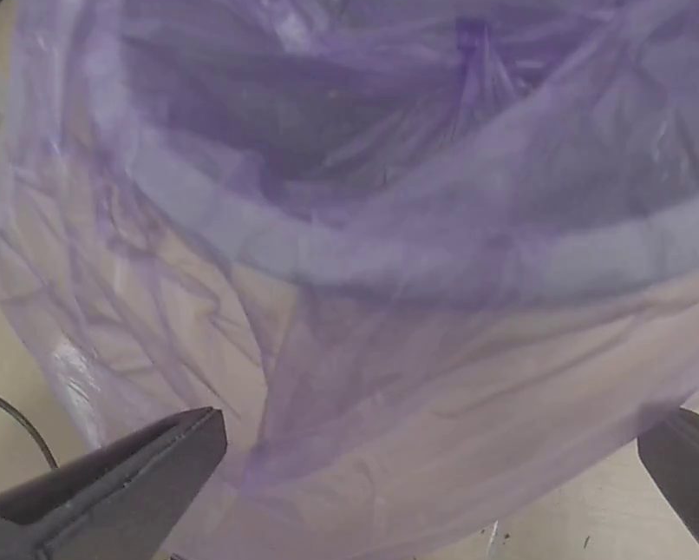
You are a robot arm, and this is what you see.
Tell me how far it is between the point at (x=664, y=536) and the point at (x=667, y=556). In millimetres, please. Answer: 14
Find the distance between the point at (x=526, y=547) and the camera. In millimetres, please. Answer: 251
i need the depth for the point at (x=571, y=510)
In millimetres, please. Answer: 248
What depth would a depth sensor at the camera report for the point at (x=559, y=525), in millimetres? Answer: 248
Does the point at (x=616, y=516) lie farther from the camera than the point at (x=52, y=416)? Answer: no
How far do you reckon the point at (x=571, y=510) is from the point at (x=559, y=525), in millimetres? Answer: 12
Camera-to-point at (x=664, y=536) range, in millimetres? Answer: 226
